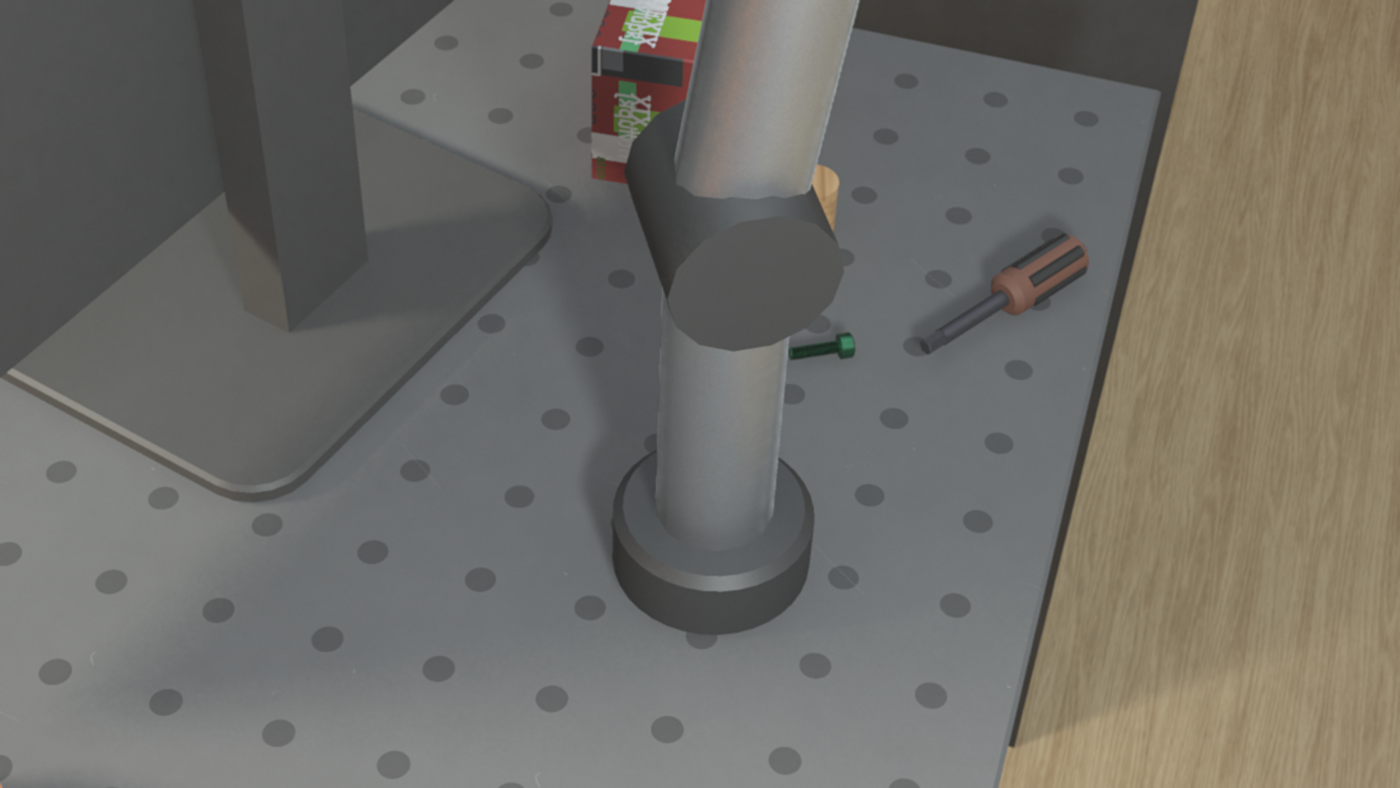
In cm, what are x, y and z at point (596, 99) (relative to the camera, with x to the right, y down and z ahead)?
(-4.7, -13.4, 98.5)

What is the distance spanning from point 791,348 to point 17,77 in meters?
0.344

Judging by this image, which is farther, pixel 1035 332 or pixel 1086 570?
pixel 1086 570

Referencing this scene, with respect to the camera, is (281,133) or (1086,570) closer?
(281,133)

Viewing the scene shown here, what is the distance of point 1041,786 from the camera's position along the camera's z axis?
6.235ft

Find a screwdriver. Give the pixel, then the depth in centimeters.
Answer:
(1020,286), 95.1 centimeters

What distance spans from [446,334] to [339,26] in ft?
0.473

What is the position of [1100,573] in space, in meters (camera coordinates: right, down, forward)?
(0.383, 0.172, 2.069)

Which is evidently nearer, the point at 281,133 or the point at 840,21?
the point at 840,21

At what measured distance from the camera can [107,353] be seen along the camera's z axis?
0.917 m

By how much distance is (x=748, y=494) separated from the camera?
80.3 centimetres

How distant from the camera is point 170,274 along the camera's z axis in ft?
3.121

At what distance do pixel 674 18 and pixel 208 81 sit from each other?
9.05 inches

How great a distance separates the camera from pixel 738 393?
76.0cm

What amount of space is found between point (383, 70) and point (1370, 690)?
1.272 m

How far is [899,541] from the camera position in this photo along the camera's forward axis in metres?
0.874

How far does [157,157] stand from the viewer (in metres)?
0.842

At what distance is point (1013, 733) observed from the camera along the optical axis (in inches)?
75.30
